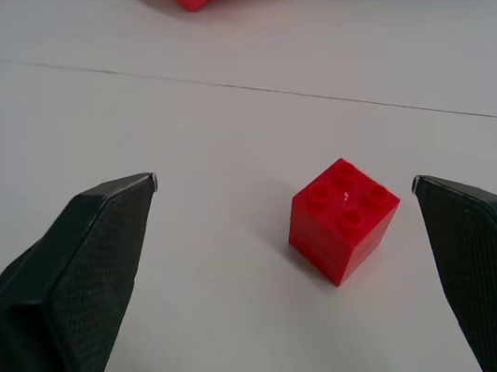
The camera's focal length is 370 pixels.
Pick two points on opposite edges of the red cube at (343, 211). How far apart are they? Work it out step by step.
True span ≈ 4.4 cm
Edge pixels: (303, 256), (373, 180)
Apparent span = √((373 - 303)² + (256 - 180)²) = 103 px
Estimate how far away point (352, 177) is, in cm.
14.3
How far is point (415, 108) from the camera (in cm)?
22.9
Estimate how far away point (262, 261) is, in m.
0.161
